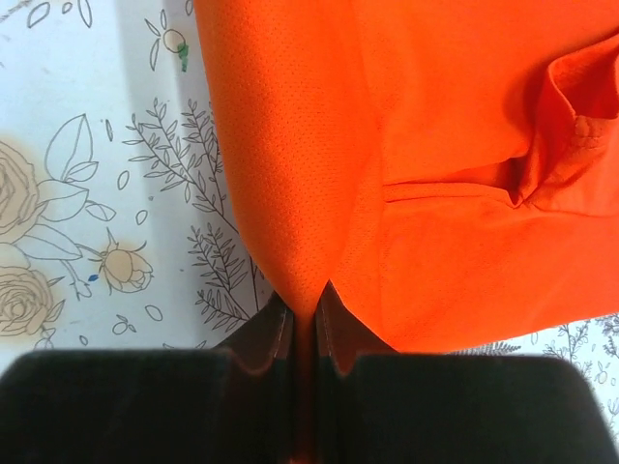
1. Which is closer: the point at (478,346), the point at (604,386)?
point at (478,346)
2. Guess how far the point at (302,246) is from the lens. I need it in cm. Just the number.
11.2
3. Is the point at (474,70) farther from the camera than the point at (354,105)? Answer yes or no.
Yes.
